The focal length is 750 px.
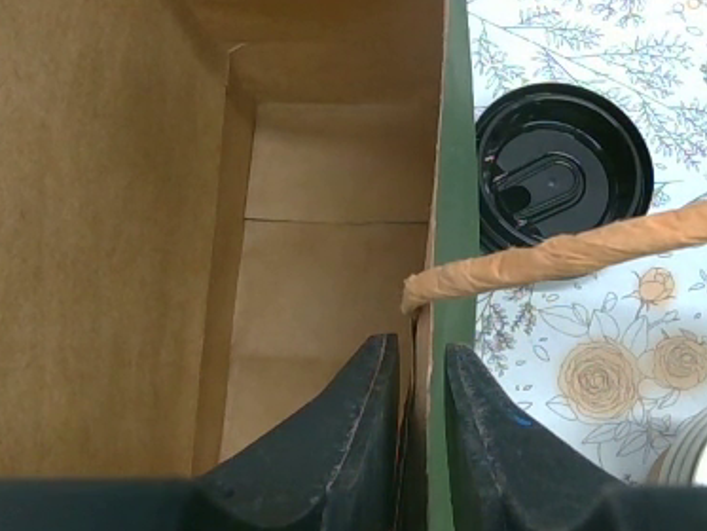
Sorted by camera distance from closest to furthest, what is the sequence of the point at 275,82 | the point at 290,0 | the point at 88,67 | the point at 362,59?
the point at 88,67 < the point at 290,0 < the point at 362,59 < the point at 275,82

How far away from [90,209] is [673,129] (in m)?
0.293

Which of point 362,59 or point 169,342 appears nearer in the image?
point 169,342

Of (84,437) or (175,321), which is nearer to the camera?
(84,437)

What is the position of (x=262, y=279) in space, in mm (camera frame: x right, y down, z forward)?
(-43, 7, 363)

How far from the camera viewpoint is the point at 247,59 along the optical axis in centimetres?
33.9

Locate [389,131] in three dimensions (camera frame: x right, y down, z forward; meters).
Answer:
(0.018, -0.066, 0.369)

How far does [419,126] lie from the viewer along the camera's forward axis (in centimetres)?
36.8

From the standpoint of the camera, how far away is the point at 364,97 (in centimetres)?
36.8

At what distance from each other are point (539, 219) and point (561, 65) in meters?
0.107

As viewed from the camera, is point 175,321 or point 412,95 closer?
point 175,321

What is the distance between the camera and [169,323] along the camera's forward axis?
29.9 centimetres

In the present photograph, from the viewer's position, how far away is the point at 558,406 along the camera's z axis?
0.354 m

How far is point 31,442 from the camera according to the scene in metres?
0.220

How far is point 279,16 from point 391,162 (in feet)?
0.304

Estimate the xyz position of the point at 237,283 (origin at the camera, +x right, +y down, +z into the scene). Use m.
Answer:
(-0.055, 0.009, 0.363)

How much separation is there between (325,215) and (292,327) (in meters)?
0.056

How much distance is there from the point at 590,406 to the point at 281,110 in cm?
21.1

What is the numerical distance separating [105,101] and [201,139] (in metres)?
0.072

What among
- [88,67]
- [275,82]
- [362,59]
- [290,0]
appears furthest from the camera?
[275,82]

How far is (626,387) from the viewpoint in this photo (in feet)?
1.149

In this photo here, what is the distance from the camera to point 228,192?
35.0cm

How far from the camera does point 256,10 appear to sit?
0.302 meters
